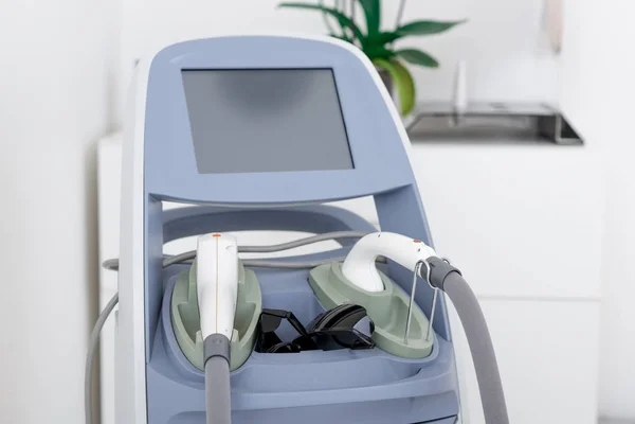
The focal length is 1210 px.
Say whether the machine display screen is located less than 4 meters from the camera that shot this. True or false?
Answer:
True
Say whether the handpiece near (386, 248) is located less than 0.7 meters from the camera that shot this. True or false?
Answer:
False
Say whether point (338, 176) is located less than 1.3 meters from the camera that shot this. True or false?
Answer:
False
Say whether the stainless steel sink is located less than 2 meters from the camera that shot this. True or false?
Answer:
False
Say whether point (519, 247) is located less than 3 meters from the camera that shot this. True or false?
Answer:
True
